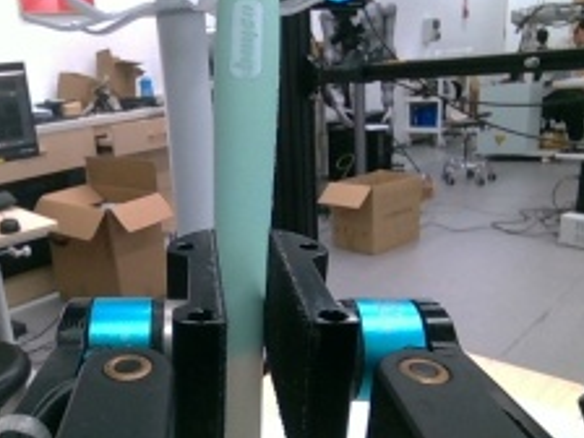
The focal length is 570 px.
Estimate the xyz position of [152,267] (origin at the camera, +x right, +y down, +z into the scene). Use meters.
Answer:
(-0.625, 0.215, 2.462)

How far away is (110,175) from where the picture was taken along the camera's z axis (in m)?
2.618

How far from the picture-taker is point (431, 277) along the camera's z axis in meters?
2.877

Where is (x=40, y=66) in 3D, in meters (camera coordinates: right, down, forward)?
(-1.376, -0.845, 2.950)

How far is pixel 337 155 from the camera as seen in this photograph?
4.303 metres

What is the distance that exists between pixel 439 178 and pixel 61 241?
3399 mm

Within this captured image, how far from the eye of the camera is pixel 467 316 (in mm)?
2465

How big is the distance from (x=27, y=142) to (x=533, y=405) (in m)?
1.724

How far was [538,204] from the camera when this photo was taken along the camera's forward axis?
412.9 cm

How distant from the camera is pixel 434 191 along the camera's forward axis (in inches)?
182.68

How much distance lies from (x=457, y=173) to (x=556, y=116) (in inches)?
43.57

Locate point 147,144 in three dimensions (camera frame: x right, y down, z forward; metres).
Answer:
(-0.791, -0.408, 3.024)

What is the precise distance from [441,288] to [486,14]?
3.699 m

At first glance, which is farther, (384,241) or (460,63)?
(384,241)

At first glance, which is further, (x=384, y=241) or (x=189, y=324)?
(x=384, y=241)

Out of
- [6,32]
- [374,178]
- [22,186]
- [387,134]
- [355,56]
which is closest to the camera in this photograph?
[355,56]

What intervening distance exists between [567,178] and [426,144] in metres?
1.489

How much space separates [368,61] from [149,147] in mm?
1863

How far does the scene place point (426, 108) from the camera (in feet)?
19.504

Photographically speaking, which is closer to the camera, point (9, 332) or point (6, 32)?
point (9, 332)

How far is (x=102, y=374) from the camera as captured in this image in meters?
0.065

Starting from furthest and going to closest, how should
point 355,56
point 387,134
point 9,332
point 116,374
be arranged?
1. point 387,134
2. point 9,332
3. point 355,56
4. point 116,374

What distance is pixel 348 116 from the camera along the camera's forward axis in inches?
170.23
